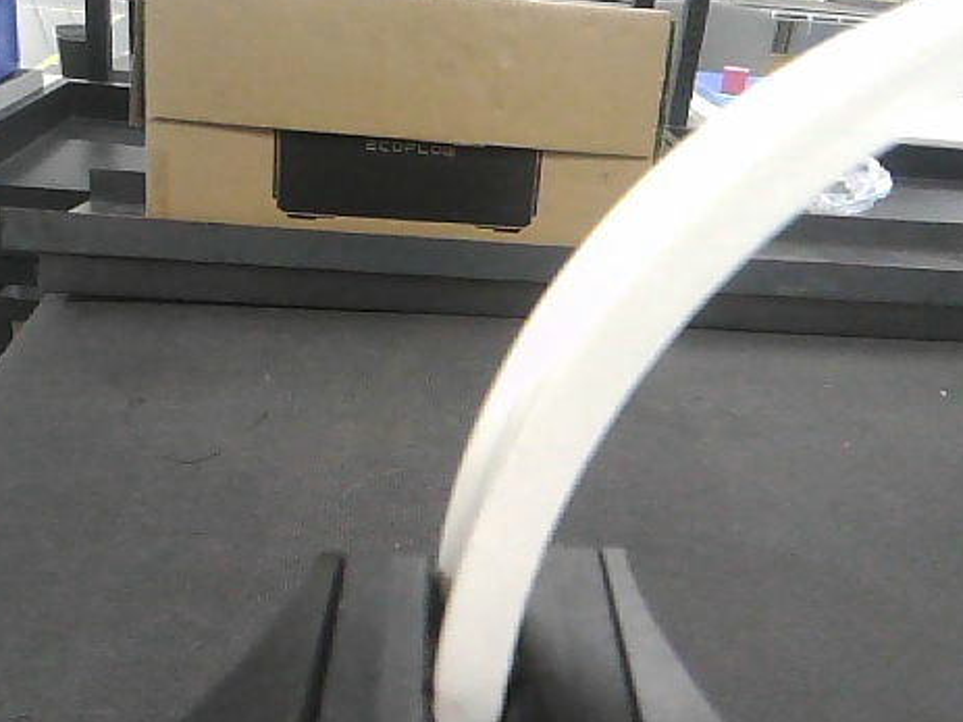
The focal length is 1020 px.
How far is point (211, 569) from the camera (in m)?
0.596
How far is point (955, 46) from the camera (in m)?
0.086
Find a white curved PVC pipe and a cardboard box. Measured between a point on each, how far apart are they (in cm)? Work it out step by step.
White curved PVC pipe: pixel (739, 179), depth ≈ 8.6 cm
Cardboard box: pixel (352, 107), depth ≈ 89.2 cm
Gap in the image plane ≈ 21.0 cm
Depth gap = 89.2 − 8.6 = 80.6 cm
Total distance = √(gap in the image plane² + depth gap²) = √(21.0² + 80.6²) = 83.3 cm
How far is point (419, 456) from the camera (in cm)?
72.7
